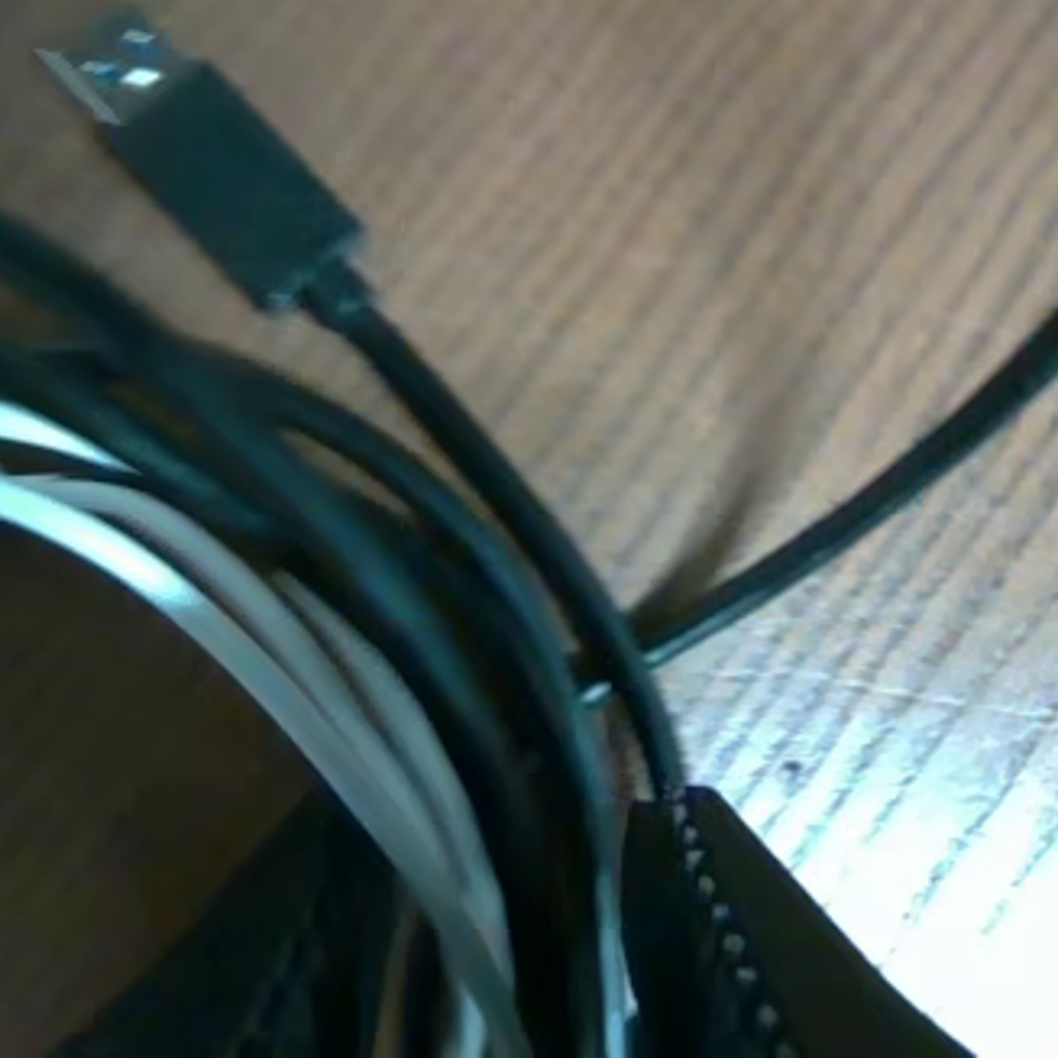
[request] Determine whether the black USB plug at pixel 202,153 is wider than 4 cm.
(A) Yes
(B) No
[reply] B
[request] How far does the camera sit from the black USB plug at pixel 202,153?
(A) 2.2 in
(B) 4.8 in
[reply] B
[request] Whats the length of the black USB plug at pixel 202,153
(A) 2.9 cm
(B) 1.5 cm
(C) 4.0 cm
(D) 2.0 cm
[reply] C
